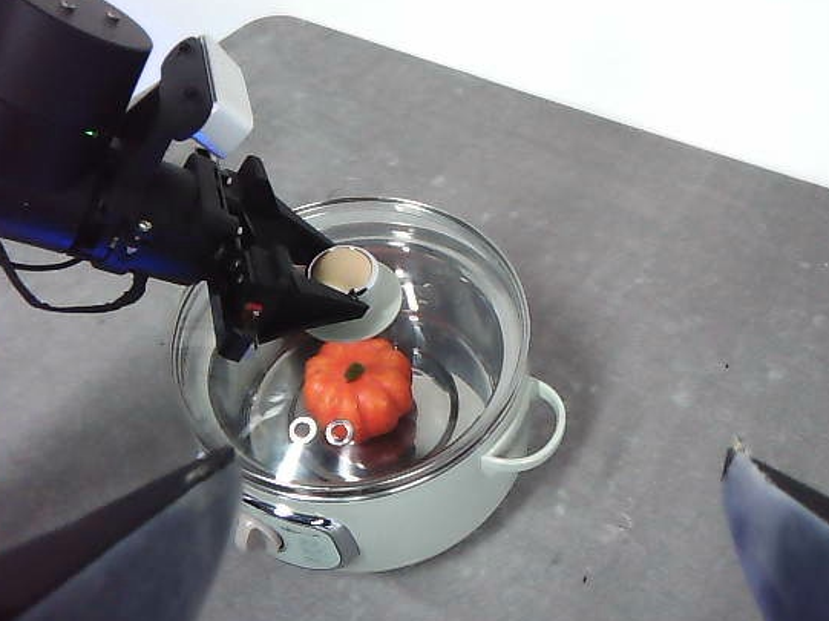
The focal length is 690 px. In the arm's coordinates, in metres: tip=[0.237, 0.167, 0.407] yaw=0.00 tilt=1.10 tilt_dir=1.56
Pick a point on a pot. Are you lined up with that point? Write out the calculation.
Pot: at (426, 502)
Spot straight below the gripper: below the picture
Offset right in the picture ≈ -0.027 m
Offset up in the picture ≈ 0.136 m
Picture right, in the arm's axes = (cos(yaw), sin(yaw)) = (cos(0.00), sin(0.00)) = (1.000, 0.000)
Picture up, in the arm's axes = (-sin(yaw), cos(yaw)) = (0.000, 1.000)
Move = offset right * picture right + offset up * picture up = -0.027 * (1.000, 0.000) + 0.136 * (0.000, 1.000) = (-0.027, 0.136) m
New position = tip + move = (0.237, 0.167) + (-0.027, 0.136) = (0.210, 0.303) m
Length of the move = sqrt((-0.027)^2 + 0.136^2) = 0.139 m
Lined up (within 0.02 m)? 0.139 >= 0.02, so no
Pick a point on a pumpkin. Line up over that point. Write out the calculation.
Pumpkin: at (357, 387)
Spot straight below the gripper: below the picture
Offset right in the picture ≈ -0.081 m
Offset up in the picture ≈ 0.222 m
Picture right, in the arm's axes = (cos(yaw), sin(yaw)) = (cos(0.00), sin(0.00)) = (1.000, 0.000)
Picture up, in the arm's axes = (-sin(yaw), cos(yaw)) = (0.000, 1.000)
Move = offset right * picture right + offset up * picture up = -0.081 * (1.000, 0.000) + 0.222 * (0.000, 1.000) = (-0.081, 0.222) m
New position = tip + move = (0.237, 0.167) + (-0.081, 0.222) = (0.156, 0.389) m
Length of the move = sqrt((-0.081)^2 + 0.222^2) = 0.236 m
Lined up already (within 0.02 m)? 0.236 >= 0.02, so no
